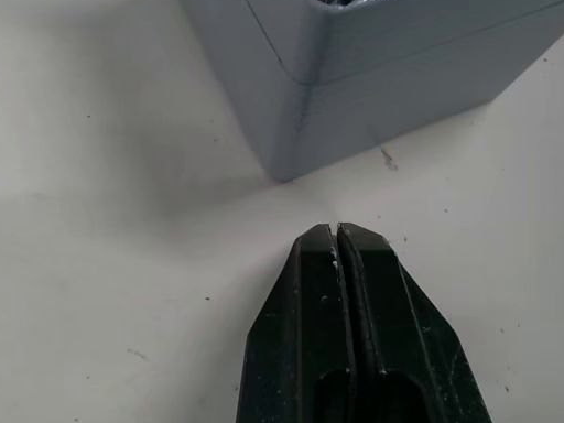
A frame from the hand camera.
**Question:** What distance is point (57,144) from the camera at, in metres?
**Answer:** 0.104m.

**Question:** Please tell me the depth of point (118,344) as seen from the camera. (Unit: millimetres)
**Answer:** 92mm.

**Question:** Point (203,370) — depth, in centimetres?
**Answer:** 9.2cm.

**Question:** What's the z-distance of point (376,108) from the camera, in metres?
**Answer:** 0.086m.

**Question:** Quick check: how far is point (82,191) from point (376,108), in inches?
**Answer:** 2.7in.

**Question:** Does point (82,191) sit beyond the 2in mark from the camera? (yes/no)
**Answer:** Yes.

